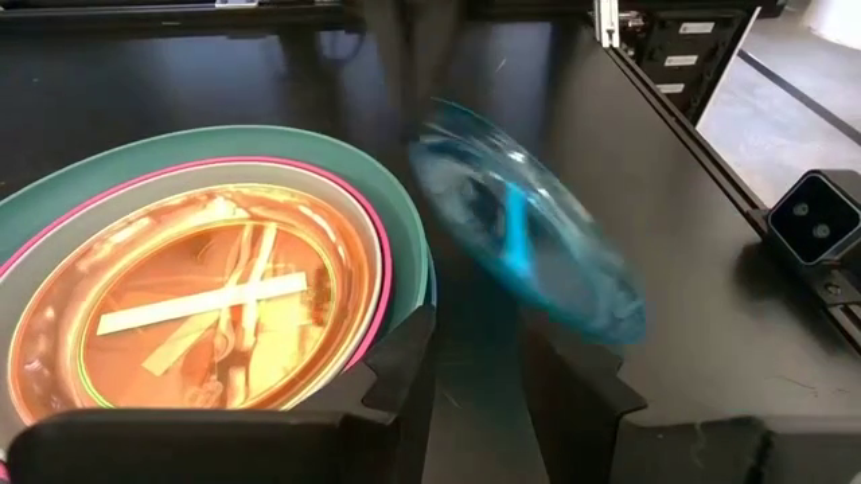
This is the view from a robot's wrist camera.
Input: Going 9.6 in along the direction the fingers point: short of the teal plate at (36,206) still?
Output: No
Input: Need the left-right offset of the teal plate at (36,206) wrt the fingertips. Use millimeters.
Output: left: 236
